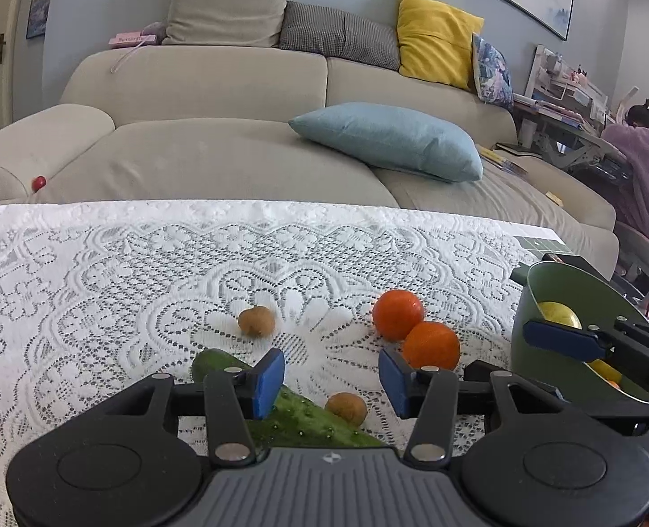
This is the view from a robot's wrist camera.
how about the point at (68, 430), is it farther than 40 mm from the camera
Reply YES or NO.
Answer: YES
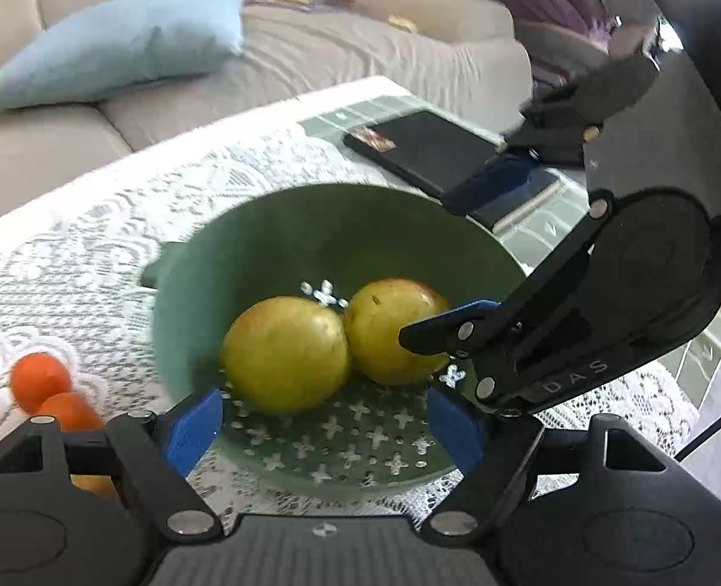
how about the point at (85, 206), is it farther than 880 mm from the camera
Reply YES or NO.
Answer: NO
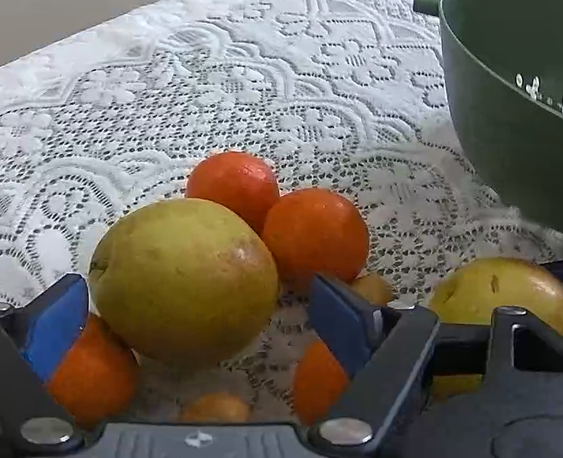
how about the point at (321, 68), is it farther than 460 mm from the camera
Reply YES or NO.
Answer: NO
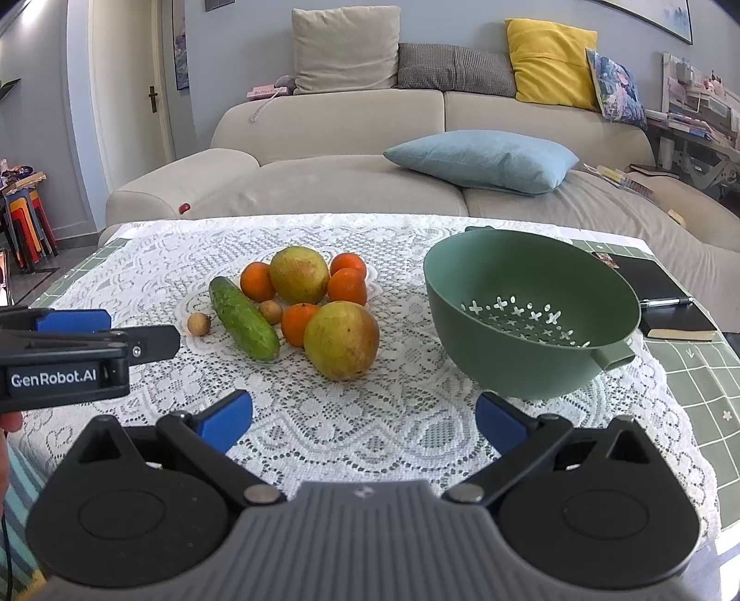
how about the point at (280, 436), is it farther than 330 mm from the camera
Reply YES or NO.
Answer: NO
